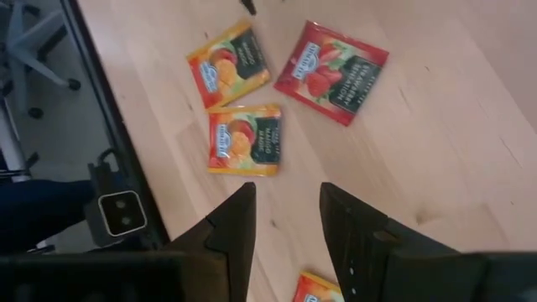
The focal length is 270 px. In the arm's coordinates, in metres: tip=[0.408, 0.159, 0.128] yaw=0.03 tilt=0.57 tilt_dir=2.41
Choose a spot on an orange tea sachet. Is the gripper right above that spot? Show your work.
Orange tea sachet: pixel (245, 126)
Where the gripper would land: (347, 174)
Offset right in the picture ≈ -0.092 m
Offset up in the picture ≈ 0.044 m
Picture right, in the arm's axes = (cos(yaw), sin(yaw)) = (cos(0.03), sin(0.03)) = (1.000, 0.030)
Picture up, in the arm's axes = (-sin(yaw), cos(yaw)) = (-0.030, 1.000)
Move = offset right × picture right + offset up × picture up = -0.092 × (1.000, 0.030) + 0.044 × (-0.030, 1.000) = (-0.093, 0.041) m
New position = tip + move = (0.408, 0.159) + (-0.093, 0.041) = (0.315, 0.200) m
Length of the move = √((-0.093)² + 0.041²) = 0.102 m
Lined up (within 0.02 m)? 0.102 ≥ 0.02, so no
